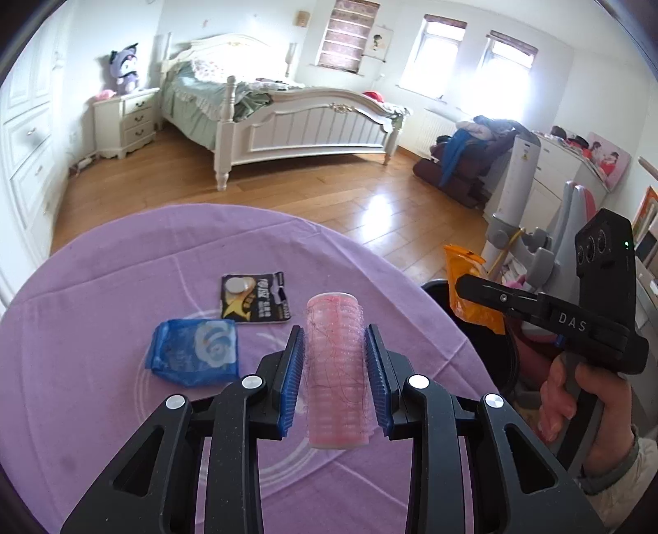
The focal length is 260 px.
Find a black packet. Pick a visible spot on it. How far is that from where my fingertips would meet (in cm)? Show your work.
Where the fingertips would meet: pixel (330, 340), depth ≈ 13.1 cm
Black packet: pixel (255, 298), depth ≈ 23.2 cm
Ahead = object depth - fingertip depth = 23.2 - 13.1 = 10.1 cm
Right of the fingertips ≈ -7.1 cm
Down from the fingertips ≈ -1.2 cm
Total distance = √(ahead² + right² + down²) = √(10.1² + (-7.1)² + (-1.2)²) = 12.4 cm
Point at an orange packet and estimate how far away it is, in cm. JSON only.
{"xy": [469, 263], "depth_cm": 18.0}
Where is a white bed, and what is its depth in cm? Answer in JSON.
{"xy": [288, 119], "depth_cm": 142.1}
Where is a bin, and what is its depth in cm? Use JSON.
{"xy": [489, 353], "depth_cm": 47.4}
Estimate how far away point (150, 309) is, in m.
0.188
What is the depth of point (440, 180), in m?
2.342
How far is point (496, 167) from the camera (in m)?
2.295
